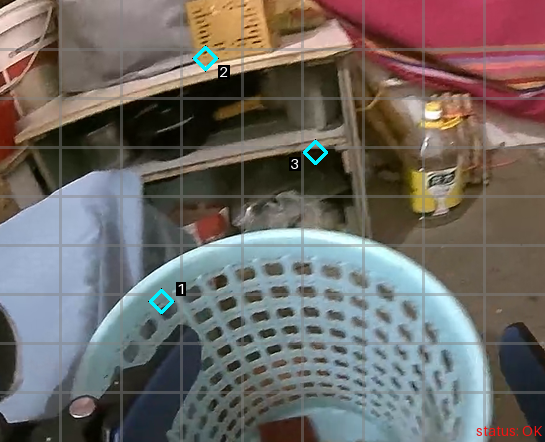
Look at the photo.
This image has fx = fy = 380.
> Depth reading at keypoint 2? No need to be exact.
69 cm
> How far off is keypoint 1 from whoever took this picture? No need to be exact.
29 cm
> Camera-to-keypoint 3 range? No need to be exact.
108 cm
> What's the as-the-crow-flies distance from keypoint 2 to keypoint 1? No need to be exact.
55 cm
